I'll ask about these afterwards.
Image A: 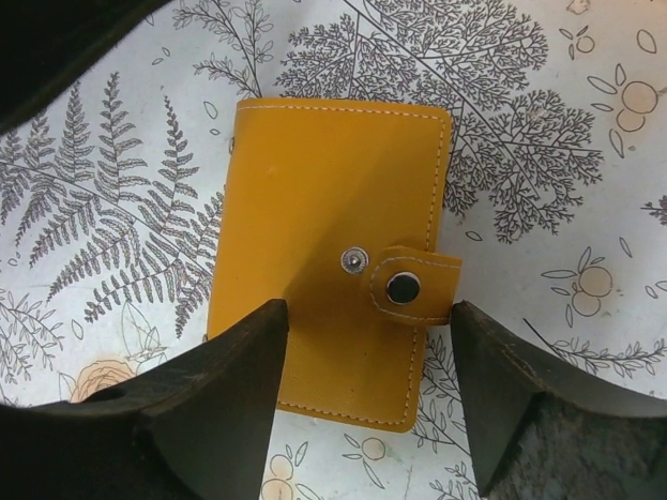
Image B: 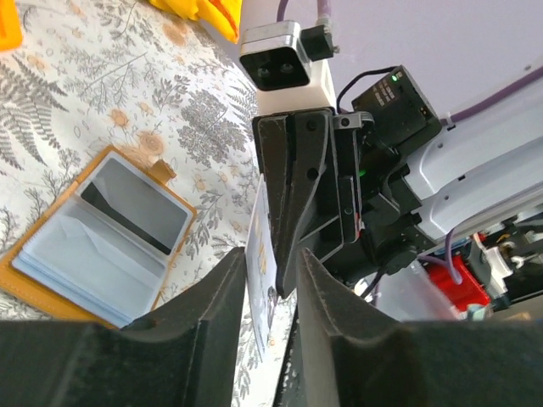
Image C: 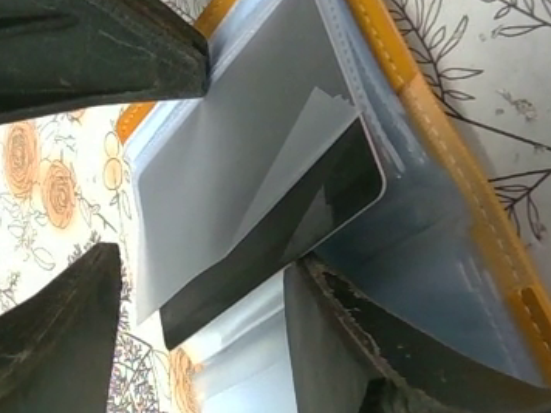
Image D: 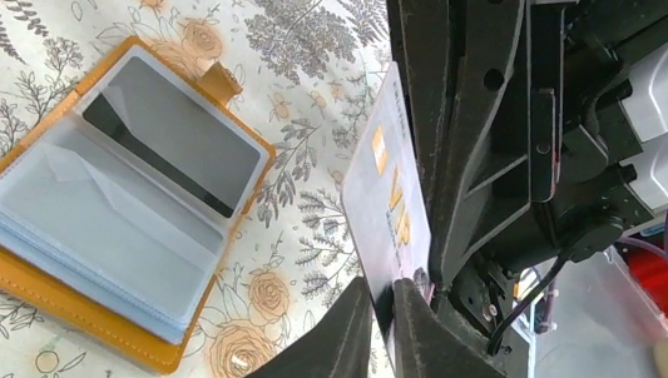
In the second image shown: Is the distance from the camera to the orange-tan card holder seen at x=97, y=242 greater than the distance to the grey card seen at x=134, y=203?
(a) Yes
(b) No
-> (b) No
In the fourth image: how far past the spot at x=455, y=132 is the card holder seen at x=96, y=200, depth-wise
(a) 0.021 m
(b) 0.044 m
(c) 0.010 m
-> (b) 0.044 m
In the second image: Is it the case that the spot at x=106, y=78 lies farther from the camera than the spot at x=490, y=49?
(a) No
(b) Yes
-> (a) No
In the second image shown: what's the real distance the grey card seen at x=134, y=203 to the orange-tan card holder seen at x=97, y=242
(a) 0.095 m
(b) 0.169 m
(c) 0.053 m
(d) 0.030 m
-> (c) 0.053 m
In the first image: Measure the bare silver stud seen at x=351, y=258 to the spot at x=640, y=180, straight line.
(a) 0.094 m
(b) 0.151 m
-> (a) 0.094 m
